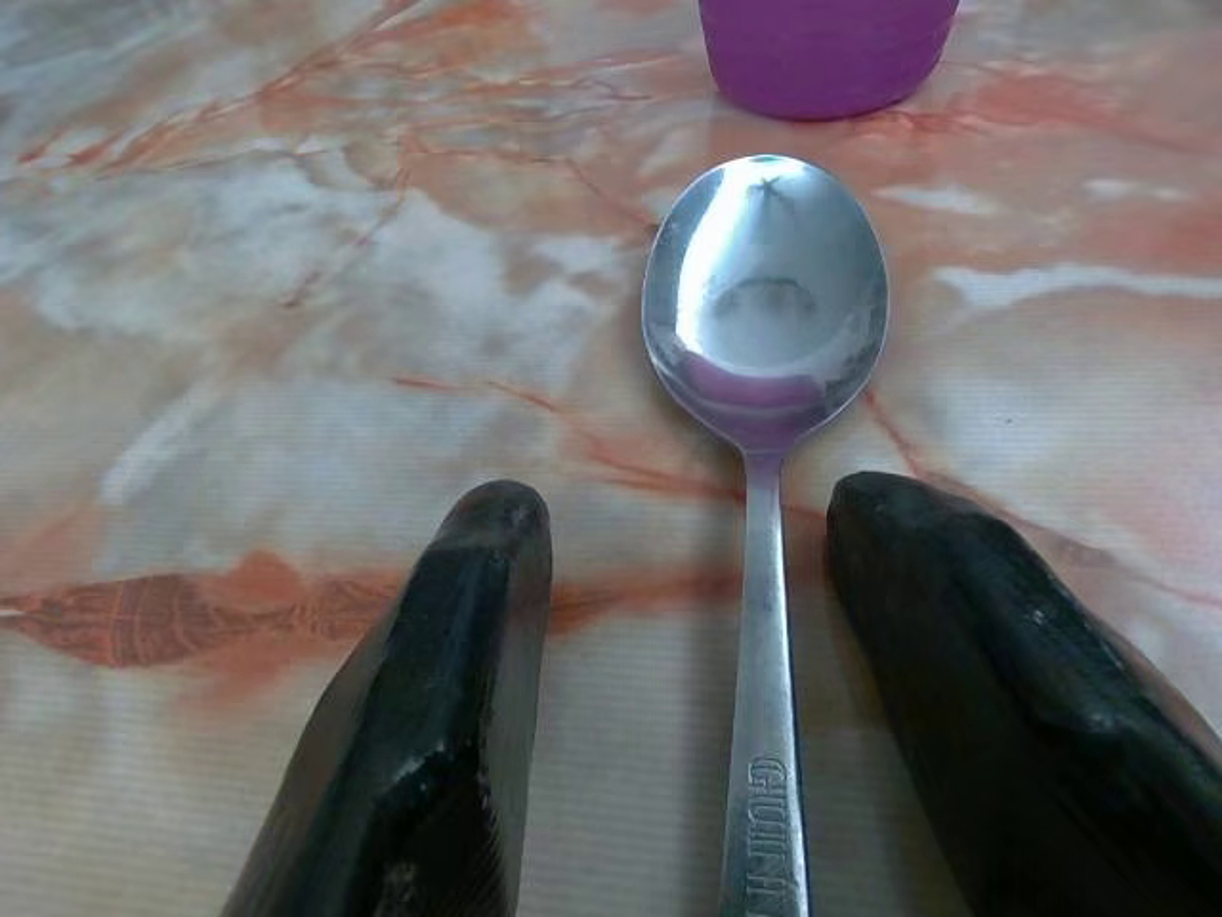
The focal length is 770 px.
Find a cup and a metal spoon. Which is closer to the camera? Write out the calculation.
Cup: pixel (827, 46), depth ≈ 15.2 cm
Metal spoon: pixel (766, 289), depth ≈ 13.1 cm
Depths: 13.1 < 15.2
Answer: metal spoon
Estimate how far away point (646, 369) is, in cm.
12.6
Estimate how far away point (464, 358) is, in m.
0.137
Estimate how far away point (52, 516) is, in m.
0.128
